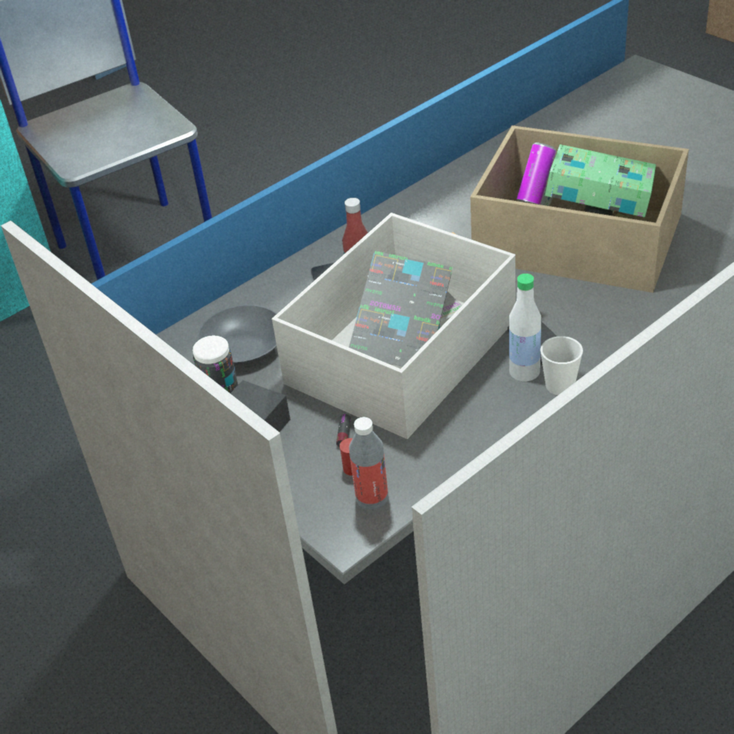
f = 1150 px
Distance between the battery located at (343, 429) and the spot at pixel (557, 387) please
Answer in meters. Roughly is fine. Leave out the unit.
0.4
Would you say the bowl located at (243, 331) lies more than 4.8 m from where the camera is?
nope
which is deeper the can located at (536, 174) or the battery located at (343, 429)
can
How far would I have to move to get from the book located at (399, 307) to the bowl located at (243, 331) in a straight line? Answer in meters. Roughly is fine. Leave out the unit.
0.4
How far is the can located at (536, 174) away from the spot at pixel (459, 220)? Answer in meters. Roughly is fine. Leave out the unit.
0.2
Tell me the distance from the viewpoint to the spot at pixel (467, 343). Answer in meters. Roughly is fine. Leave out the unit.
2.2
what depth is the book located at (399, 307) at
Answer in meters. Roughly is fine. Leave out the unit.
2.3
